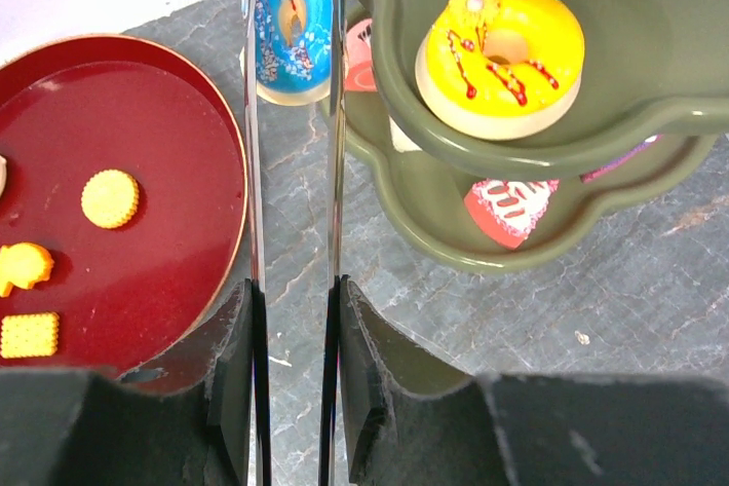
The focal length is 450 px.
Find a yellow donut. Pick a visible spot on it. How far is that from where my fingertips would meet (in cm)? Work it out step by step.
Where the fingertips would meet: at (298, 291), depth ~ 15.0 cm
Yellow donut: at (500, 54), depth ~ 18.9 cm
Forward = object depth - fingertip depth = 18.9 - 15.0 = 3.9 cm
Right of the fingertips ~ 8.6 cm
Down from the fingertips ~ -9.7 cm
Distance = sqrt(forward**2 + right**2 + down**2) = sqrt(3.9**2 + 8.6**2 + (-9.7)**2) = 13.5 cm
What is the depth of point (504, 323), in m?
0.307
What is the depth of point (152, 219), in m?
0.360
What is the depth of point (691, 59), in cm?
18.6
